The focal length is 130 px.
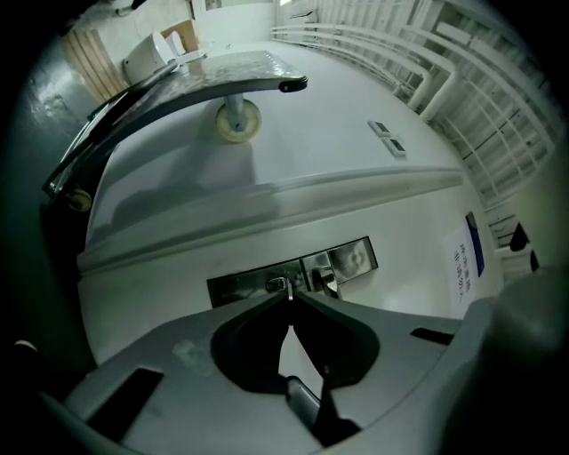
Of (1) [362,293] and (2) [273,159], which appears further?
(2) [273,159]

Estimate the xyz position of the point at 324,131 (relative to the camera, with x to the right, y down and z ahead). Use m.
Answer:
(0.127, -0.317, 0.385)

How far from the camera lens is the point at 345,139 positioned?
0.380m

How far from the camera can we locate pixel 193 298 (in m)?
0.214

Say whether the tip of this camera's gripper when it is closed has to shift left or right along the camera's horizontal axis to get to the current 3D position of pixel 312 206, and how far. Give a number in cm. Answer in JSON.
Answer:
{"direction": "right", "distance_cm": 4.7}

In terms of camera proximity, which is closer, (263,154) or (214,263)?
(214,263)

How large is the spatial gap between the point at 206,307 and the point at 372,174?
1.630 feet

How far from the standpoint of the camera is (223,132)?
30.7 cm

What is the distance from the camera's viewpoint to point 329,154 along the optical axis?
13.69 inches

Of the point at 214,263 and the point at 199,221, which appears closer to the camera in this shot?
the point at 214,263

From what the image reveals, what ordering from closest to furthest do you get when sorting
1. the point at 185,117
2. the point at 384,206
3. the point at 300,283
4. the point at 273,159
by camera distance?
1. the point at 300,283
2. the point at 384,206
3. the point at 273,159
4. the point at 185,117

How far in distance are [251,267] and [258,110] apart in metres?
0.384

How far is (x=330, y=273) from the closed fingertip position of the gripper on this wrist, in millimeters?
88

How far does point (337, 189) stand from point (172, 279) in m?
0.411

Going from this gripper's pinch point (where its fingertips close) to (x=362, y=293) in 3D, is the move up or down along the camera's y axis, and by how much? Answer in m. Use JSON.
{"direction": "down", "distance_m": 0.079}

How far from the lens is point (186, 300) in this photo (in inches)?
8.30

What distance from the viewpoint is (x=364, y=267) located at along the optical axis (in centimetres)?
23.1

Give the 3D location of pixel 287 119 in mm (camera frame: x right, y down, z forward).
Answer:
(3, -378, 399)

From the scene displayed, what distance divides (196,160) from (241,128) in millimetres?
163

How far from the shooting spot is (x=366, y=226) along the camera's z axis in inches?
10.45

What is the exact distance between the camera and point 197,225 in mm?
260

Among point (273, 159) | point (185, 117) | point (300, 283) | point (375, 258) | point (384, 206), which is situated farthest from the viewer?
point (185, 117)

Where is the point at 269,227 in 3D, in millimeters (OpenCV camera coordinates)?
(-33, 0, 262)

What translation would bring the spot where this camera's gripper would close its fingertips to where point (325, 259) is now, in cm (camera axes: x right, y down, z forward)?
(6.2, 0.4, 12.2)

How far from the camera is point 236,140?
33.8 cm

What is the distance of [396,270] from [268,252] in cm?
27.9

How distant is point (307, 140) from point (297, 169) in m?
0.128
